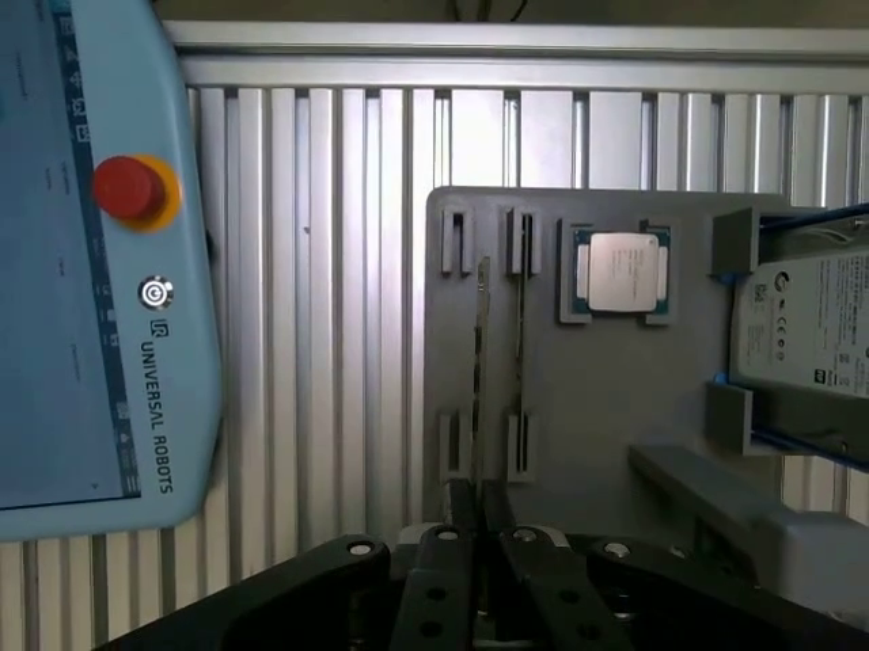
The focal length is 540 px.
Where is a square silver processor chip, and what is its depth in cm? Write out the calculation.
Pixel: (622, 258)
Opposite edges: (622, 233), (622, 311)
Size in the image = 311 − 233 = 78 px
Actual size ≈ 4.2 cm
Distance = focal length × actual size / size in the image = 540 × 4.2 / 78 = 29.1 cm
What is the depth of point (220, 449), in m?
0.308
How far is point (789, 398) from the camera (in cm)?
25.0
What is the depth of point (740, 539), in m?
0.192
